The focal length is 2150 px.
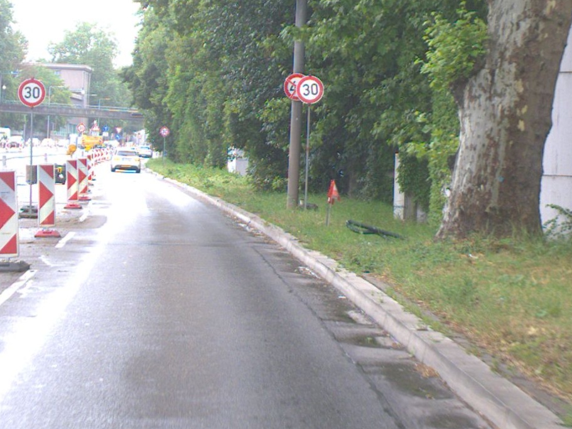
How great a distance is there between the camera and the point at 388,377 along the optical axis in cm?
1415

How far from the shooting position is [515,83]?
26863 millimetres

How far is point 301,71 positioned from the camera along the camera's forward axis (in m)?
47.2

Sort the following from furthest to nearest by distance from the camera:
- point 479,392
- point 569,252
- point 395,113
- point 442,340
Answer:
point 395,113, point 569,252, point 442,340, point 479,392

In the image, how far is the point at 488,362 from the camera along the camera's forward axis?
13989 millimetres

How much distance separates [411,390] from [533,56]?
45.4 ft

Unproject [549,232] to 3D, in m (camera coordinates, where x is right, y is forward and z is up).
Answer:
(3.19, 26.12, -0.22)

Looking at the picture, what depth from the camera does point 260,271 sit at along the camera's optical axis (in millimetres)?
26108

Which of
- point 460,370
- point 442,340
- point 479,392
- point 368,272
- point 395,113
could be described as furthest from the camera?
point 395,113

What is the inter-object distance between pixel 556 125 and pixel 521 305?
30.1 ft

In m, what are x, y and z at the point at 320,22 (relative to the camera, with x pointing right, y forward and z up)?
(0.77, 47.50, 4.23)

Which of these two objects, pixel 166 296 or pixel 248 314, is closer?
pixel 248 314

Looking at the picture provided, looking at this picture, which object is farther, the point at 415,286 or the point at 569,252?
the point at 569,252

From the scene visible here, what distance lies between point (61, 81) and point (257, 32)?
1125 cm

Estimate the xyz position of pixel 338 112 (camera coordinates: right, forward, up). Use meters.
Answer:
(1.36, 55.64, 2.62)

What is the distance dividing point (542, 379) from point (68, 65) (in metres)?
33.6

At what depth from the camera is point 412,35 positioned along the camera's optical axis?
131 feet

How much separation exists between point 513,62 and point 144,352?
12.1 m

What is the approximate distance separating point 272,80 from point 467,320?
39223mm

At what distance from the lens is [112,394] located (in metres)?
13.2

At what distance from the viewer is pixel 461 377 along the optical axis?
14.2 m

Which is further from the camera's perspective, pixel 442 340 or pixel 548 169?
pixel 548 169

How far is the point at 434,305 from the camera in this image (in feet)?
59.6
